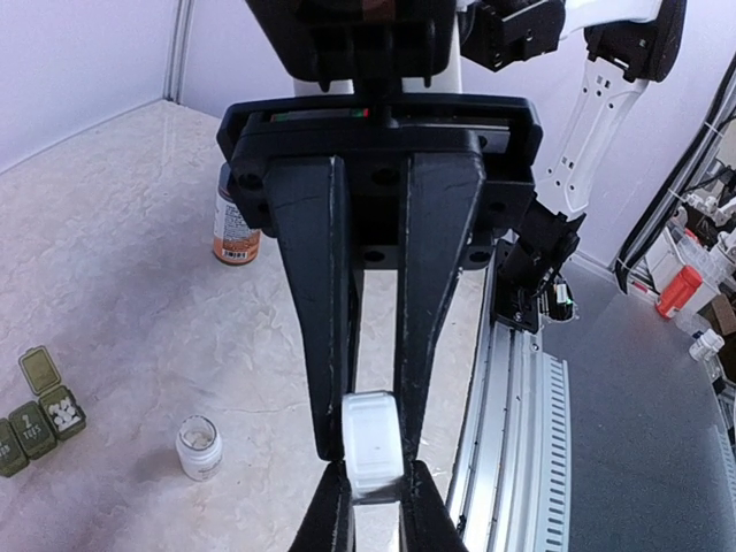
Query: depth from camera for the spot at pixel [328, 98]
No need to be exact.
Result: 0.11 metres
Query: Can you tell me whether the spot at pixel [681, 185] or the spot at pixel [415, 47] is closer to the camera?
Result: The spot at pixel [415, 47]
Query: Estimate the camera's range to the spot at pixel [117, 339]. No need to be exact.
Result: 0.32 metres
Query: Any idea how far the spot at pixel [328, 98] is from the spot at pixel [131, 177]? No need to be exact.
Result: 0.51 metres
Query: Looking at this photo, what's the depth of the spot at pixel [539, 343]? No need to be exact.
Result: 0.49 metres
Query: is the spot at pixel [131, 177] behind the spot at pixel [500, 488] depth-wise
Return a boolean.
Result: True
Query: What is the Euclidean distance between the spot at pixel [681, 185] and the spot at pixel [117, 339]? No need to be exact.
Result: 0.85 metres
